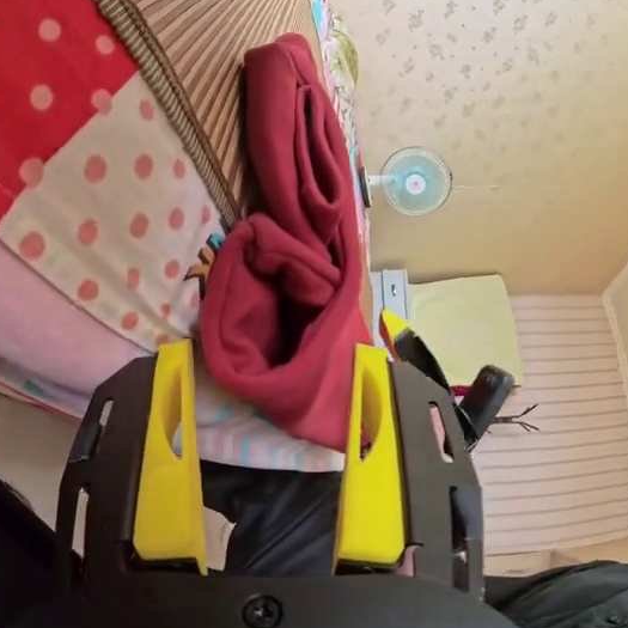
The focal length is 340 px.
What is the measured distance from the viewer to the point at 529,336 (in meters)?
3.57

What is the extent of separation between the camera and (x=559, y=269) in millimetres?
3395

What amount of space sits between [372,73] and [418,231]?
1.60m

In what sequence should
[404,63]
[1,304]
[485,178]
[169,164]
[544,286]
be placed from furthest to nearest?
[544,286] → [485,178] → [404,63] → [169,164] → [1,304]

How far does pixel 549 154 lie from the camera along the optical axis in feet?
7.43

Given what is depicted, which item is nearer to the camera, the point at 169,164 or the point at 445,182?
the point at 169,164

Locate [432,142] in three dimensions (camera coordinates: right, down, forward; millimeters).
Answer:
(919, -1311, 2363)

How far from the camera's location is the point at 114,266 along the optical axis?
16.4 cm

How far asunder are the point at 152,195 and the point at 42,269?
77mm

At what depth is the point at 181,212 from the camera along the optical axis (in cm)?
20.2

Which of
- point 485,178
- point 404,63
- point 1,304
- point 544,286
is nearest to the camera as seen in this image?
point 1,304

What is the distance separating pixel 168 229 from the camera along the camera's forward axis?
195mm

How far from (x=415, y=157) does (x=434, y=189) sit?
10.18 inches

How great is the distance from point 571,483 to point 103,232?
4360 millimetres

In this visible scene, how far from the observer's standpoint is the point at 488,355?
3.21 metres

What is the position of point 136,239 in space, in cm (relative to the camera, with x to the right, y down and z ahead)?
(-9.9, -4.4, 17.4)

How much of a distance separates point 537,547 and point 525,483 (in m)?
0.74

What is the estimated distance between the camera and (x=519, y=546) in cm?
266.5

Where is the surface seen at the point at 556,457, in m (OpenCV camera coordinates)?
(2.689, 1.455, 2.946)

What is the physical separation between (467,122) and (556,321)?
2721 mm

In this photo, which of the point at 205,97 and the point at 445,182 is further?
the point at 445,182

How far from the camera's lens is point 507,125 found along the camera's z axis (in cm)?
213.1

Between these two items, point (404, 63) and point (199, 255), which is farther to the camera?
point (404, 63)
